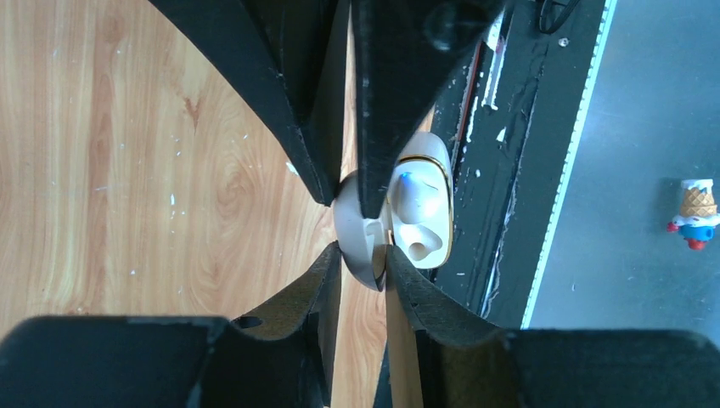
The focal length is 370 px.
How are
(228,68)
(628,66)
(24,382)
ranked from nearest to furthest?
1. (24,382)
2. (228,68)
3. (628,66)

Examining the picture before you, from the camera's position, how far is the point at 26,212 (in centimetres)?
27.6

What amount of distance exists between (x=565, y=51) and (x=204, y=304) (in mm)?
415

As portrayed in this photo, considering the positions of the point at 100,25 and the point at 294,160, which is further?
the point at 100,25

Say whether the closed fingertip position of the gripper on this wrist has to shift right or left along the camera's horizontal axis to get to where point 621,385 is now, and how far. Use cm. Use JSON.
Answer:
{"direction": "right", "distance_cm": 2.3}

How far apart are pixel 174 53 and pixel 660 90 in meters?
0.48

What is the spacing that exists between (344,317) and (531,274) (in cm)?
20.9

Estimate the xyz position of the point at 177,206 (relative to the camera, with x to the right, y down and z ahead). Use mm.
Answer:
(-156, -1, 301)

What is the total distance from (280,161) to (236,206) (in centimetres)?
5.4

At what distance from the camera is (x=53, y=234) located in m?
0.28

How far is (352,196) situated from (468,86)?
0.890 ft

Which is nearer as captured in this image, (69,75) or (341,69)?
(341,69)

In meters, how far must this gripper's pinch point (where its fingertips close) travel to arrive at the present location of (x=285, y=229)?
0.19

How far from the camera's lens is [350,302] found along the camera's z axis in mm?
358

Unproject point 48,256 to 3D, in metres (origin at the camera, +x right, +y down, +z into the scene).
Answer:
(-0.250, 0.038, 0.286)

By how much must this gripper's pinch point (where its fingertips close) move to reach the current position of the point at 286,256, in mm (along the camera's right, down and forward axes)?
(-71, 27, 184)

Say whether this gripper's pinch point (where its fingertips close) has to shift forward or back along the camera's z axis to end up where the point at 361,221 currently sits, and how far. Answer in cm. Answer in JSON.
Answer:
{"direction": "back", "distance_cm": 2.9}

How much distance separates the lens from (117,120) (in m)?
0.28

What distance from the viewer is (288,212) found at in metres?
0.33

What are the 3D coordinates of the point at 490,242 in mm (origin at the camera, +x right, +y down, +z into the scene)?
(129, 37, 381)

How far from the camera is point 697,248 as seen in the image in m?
0.42

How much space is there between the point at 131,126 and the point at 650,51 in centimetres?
50.1

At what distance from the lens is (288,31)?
0.208 ft

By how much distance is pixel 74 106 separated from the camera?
0.27 metres

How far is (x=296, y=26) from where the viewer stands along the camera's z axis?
2.62 inches

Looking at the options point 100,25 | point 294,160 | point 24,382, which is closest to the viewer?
point 24,382
